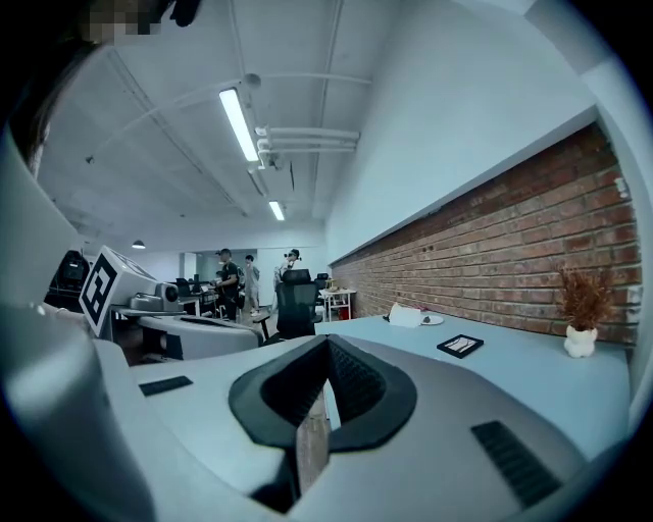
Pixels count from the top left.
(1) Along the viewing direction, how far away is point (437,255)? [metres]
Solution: Roughly 0.90 m from the viewpoint.
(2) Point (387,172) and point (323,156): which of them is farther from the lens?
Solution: Farther: point (323,156)
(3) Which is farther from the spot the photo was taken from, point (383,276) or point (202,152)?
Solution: Probably point (202,152).
